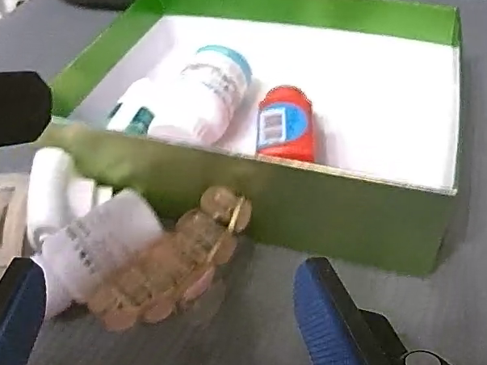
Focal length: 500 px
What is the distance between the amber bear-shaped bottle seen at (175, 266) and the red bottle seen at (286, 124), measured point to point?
4.3 inches.
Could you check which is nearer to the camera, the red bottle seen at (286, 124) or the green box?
The green box.
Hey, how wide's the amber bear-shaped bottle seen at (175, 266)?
1.5 inches.
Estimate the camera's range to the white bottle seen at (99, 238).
10.5 inches.
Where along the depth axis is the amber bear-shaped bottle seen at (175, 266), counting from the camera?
9.9 inches.
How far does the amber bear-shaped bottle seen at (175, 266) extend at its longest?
3.8 inches.
